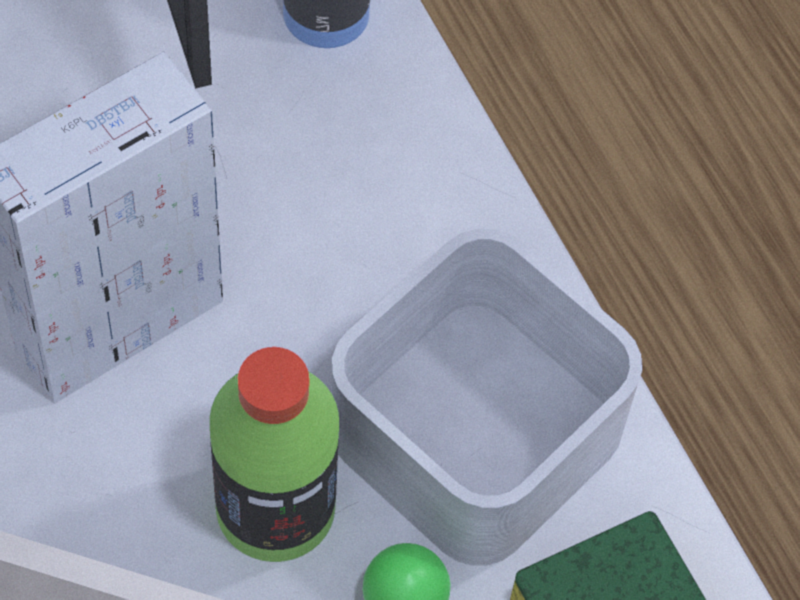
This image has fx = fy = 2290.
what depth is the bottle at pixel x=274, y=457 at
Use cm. ~97.4 centimetres
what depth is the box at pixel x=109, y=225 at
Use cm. ~99.5 centimetres
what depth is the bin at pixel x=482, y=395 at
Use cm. ~110.7 centimetres
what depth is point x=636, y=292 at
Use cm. ~189.8 centimetres
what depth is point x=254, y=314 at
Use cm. ~112.6 centimetres
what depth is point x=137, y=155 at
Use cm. ~96.3 centimetres
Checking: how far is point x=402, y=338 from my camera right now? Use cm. ~109.6 centimetres
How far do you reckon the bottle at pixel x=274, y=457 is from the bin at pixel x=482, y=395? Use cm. ~16.3 centimetres
